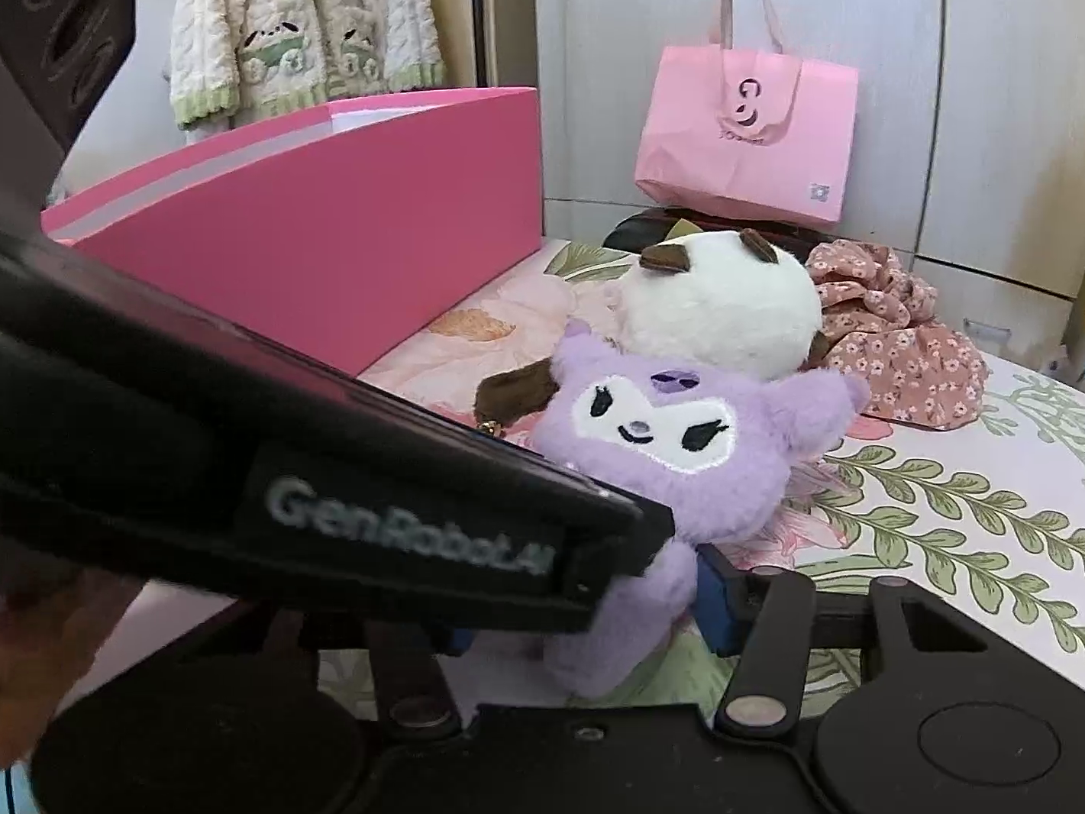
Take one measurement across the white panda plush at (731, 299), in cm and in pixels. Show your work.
Real size ≈ 7.8 cm
Edge pixels: (622, 277), (821, 318)
Size in pixels = sqrt((821 - 622)^2 + (318 - 277)^2) = 203 px
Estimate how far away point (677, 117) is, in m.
0.775
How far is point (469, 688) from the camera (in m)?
0.131
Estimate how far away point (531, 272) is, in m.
0.343
